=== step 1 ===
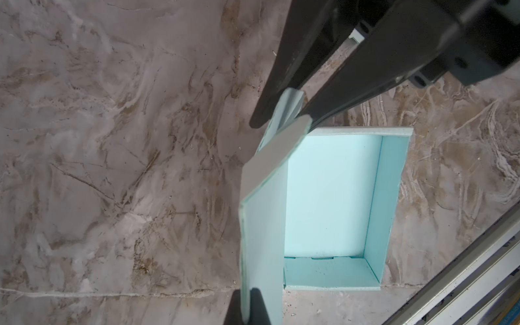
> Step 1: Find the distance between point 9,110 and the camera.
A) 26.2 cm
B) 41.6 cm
A
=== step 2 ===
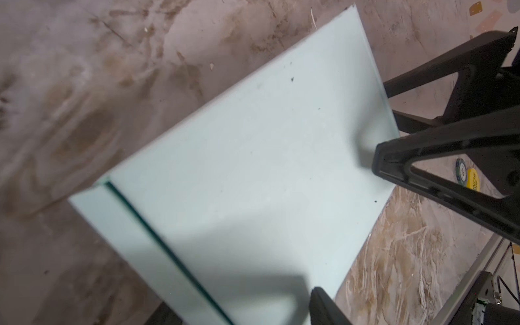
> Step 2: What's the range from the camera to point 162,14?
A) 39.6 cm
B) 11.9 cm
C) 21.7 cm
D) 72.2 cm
B
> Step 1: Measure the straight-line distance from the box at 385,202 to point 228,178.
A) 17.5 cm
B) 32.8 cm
A
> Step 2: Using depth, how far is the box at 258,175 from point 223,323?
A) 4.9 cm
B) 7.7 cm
A
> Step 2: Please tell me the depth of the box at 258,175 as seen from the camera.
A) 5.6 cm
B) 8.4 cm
B
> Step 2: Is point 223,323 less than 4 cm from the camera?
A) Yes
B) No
B
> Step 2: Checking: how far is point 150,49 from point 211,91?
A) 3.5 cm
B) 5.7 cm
A
